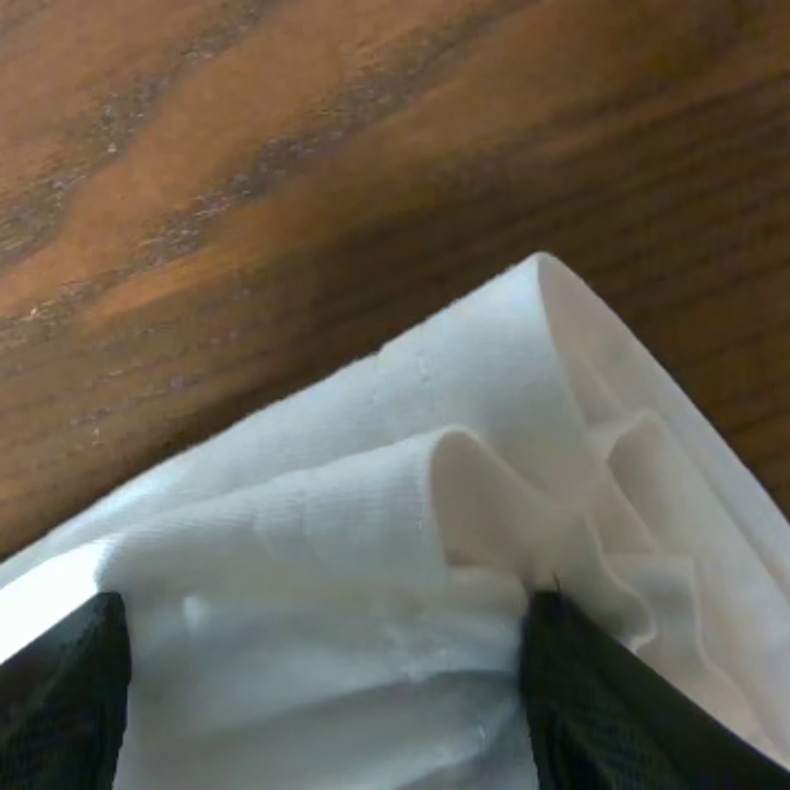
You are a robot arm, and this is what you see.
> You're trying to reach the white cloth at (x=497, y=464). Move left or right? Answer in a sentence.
Compared with the jaws, the white cloth at (x=497, y=464) is off to the right.
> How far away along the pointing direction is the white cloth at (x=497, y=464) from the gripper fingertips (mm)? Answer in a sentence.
The white cloth at (x=497, y=464) lies ahead of the gripper tips, along the gripper axis, by 6 millimetres.
